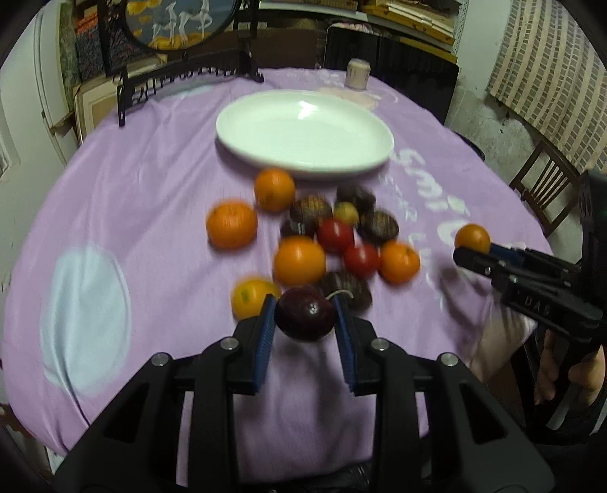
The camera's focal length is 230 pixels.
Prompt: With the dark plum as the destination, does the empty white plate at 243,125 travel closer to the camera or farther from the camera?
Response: Closer.

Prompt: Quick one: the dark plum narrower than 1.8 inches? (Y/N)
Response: Y.

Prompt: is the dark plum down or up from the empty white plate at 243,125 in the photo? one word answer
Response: Down.

